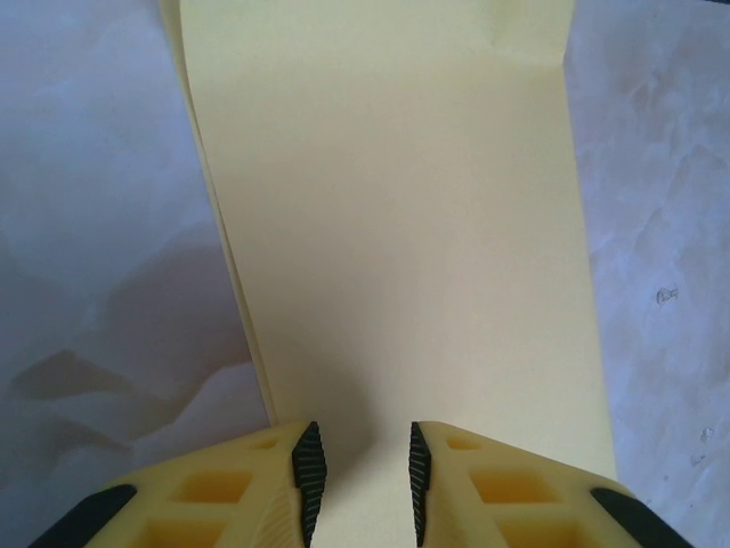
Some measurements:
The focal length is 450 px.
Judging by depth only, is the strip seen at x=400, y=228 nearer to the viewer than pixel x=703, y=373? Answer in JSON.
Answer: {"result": true}
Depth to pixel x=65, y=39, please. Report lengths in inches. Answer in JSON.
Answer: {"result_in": 2.7}
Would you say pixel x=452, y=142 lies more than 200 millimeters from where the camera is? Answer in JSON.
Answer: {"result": false}
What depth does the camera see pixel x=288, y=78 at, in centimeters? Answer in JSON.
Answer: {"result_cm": 8.5}
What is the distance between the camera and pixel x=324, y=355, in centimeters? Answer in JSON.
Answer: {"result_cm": 9.3}
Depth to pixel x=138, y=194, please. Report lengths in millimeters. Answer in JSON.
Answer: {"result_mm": 74}
